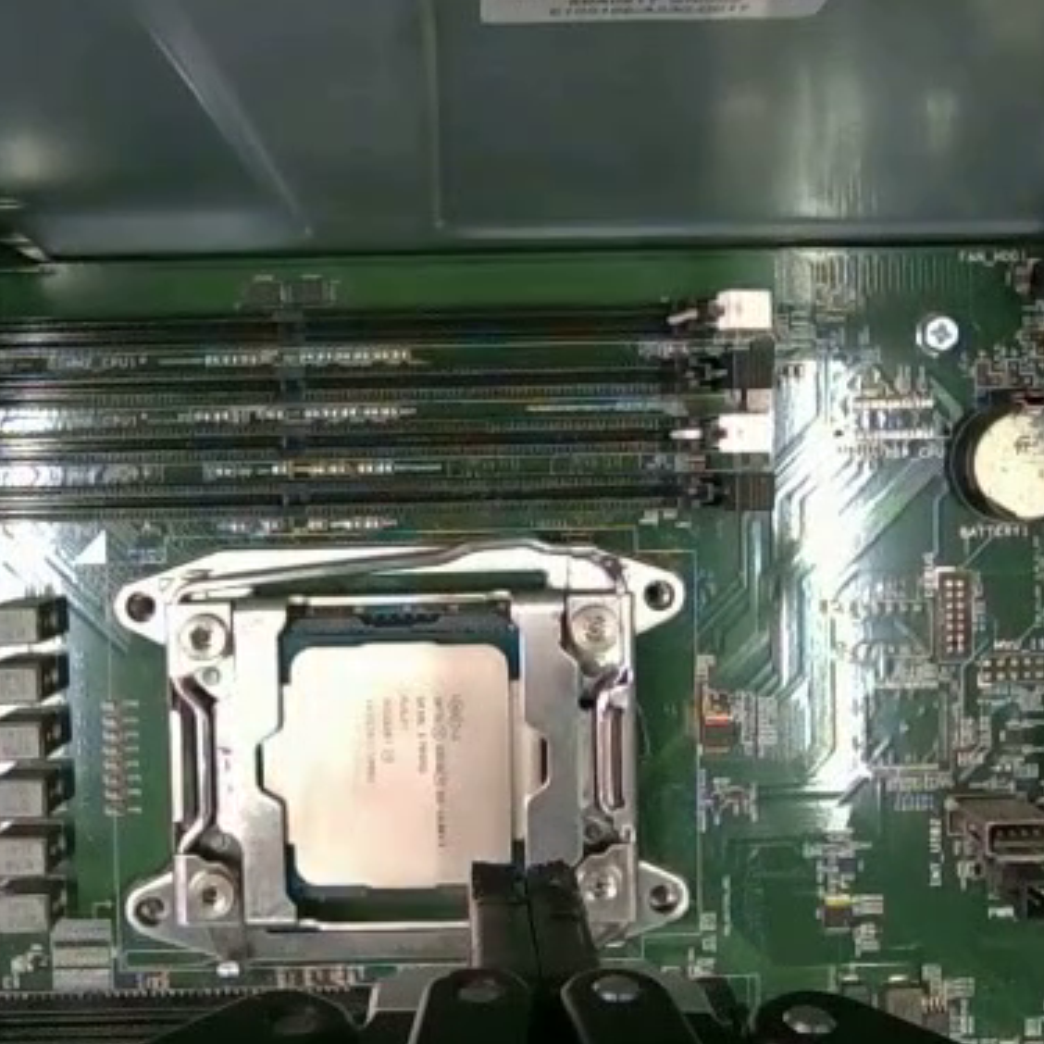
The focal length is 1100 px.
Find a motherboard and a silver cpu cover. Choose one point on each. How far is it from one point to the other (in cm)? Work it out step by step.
Motherboard: at (81, 656), depth ≈ 20.0 cm
Silver cpu cover: at (401, 717), depth ≈ 19.3 cm
Offset across the image ≈ 6.0 cm
Depth offset = 20.0 - 19.3 = 0.7 cm
Straight-line distance = √(offset across the image² + depth offset²) = √(6.0² + 0.7²) = 6.0 cm
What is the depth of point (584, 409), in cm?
19.8
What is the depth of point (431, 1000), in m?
0.106
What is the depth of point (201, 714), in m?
0.196
